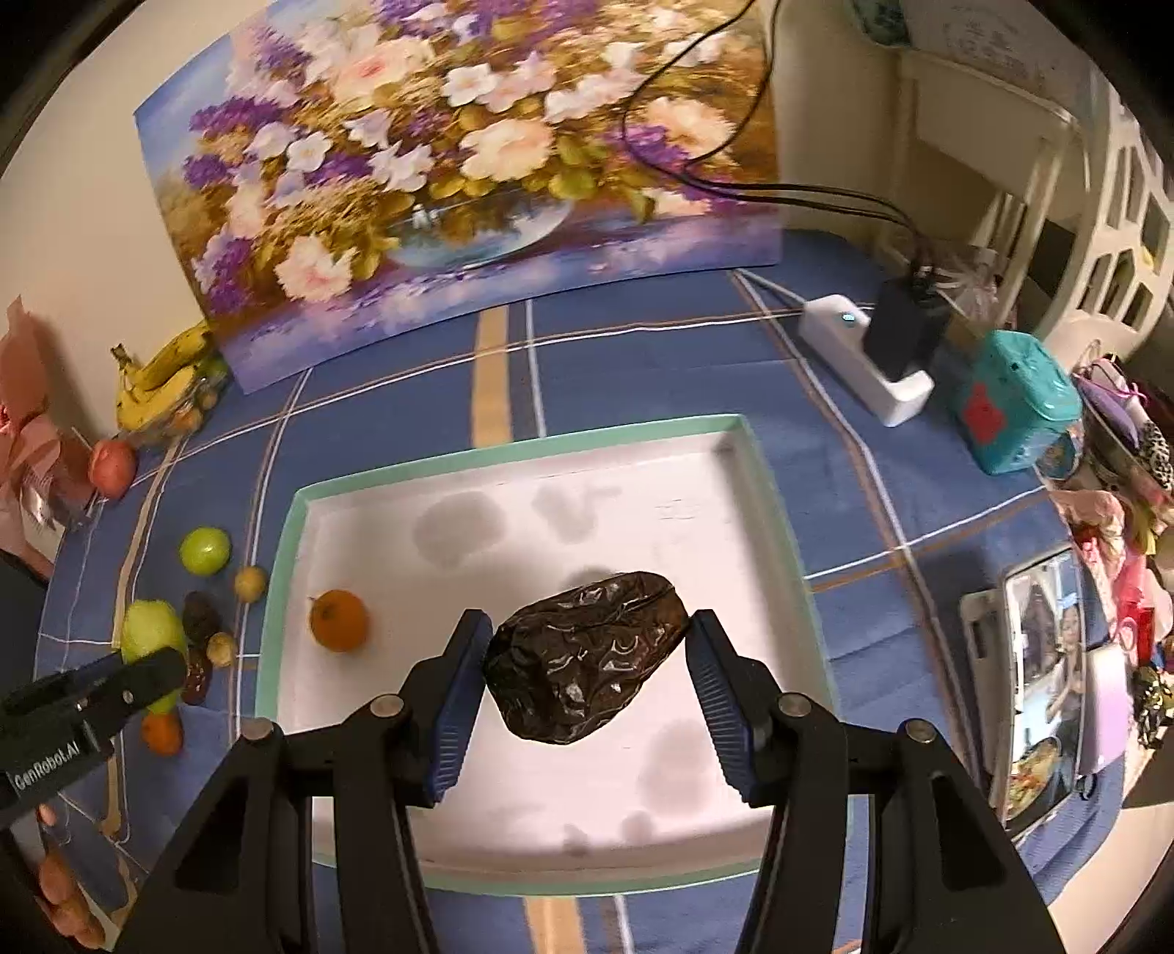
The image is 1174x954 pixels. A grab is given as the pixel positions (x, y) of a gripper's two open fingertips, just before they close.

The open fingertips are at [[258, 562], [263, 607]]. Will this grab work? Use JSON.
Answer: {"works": true}

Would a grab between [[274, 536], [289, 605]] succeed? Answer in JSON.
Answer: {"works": false, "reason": "misses"}

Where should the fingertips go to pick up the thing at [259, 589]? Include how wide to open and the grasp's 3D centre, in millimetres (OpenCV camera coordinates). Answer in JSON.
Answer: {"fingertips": [[241, 617], [269, 558]], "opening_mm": 48, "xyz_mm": [-234, 59, 253]}

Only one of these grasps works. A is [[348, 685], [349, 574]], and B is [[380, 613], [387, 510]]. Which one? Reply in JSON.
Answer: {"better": "A", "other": "finger_hits_object"}

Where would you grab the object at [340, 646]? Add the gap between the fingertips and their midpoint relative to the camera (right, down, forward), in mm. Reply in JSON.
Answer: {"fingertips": [[331, 670], [371, 584]], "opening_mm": 57, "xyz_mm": [-135, 71, 228]}

